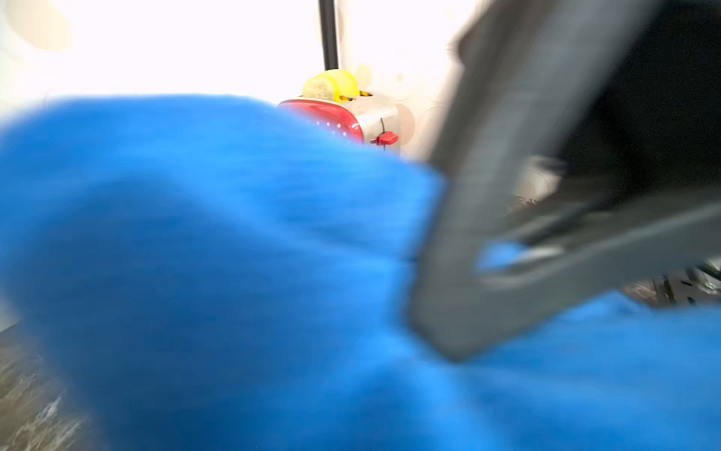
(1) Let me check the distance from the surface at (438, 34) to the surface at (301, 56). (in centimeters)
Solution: 34.0 cm
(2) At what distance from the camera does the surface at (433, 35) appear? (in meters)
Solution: I'd estimate 0.566 m.
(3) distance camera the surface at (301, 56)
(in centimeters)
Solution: That's 65.7 cm.
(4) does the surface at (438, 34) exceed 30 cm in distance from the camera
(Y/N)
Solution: Y
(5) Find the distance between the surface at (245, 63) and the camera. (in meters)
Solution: The camera is 0.547 m from the surface at (245, 63).
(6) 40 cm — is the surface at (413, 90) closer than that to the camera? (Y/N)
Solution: N
